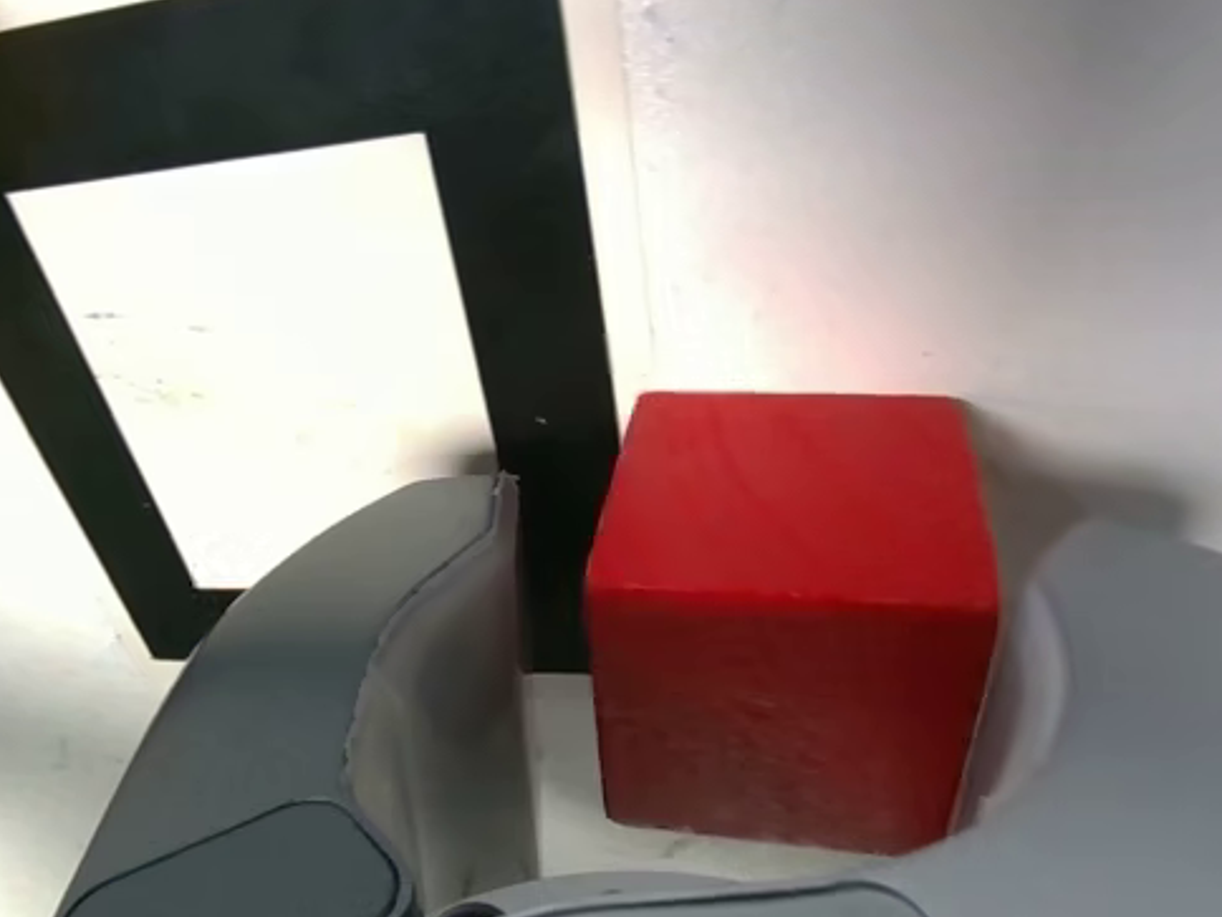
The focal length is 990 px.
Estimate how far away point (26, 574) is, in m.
0.185
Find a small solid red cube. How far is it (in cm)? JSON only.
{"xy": [796, 615], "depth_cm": 9.5}
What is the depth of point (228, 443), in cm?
15.3
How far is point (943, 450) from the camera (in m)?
0.109
